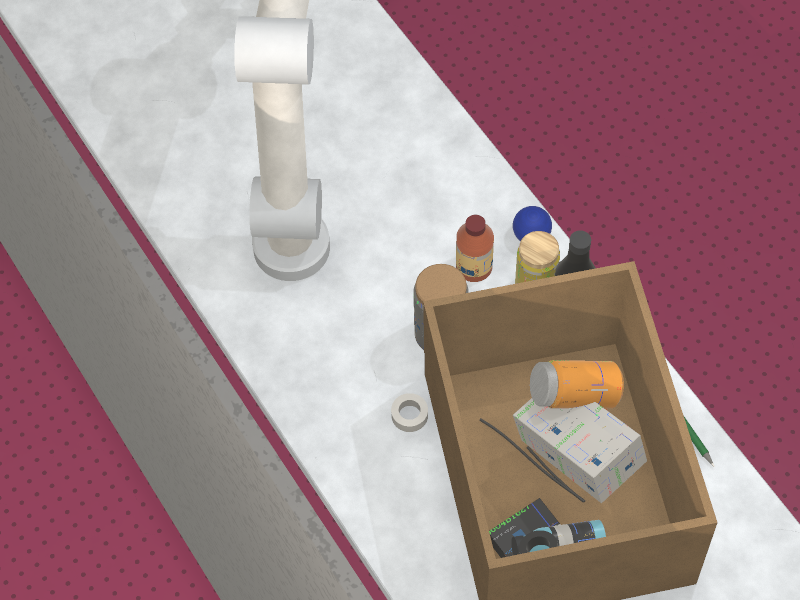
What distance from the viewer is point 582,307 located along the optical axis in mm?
2544

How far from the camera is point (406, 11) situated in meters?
3.881

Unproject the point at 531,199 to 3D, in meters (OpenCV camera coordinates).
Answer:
(0.206, -0.158, 2.798)

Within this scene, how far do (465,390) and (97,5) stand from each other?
0.953m

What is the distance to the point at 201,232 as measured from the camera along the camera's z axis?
9.121 feet

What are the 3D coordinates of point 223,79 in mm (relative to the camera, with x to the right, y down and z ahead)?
(-289, -361, 2926)

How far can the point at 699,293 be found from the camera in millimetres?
3515

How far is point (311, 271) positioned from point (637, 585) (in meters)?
0.694

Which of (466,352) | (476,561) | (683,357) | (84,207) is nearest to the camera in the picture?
(84,207)

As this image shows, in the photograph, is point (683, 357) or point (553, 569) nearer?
point (553, 569)

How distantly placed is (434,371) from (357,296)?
0.907ft

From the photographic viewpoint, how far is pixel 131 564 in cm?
325.6

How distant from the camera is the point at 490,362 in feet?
8.636

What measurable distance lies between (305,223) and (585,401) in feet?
1.633

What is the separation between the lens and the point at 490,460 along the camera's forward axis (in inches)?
101.31

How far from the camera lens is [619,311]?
2.577m

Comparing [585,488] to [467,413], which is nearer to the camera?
[585,488]
